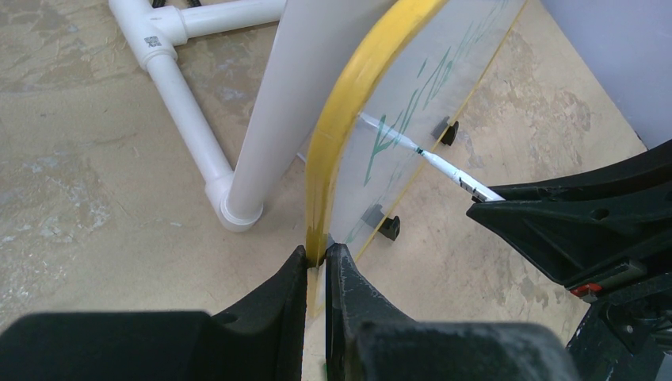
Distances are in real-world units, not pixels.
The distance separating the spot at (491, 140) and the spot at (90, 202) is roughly 17.9 inches.
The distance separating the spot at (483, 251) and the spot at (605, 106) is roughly 15.7 inches.
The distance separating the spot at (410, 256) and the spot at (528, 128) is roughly 11.3 inches.
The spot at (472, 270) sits 15.4 inches from the camera.
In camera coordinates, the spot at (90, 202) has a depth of 10.8 inches.
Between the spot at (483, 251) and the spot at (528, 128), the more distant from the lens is the spot at (528, 128).
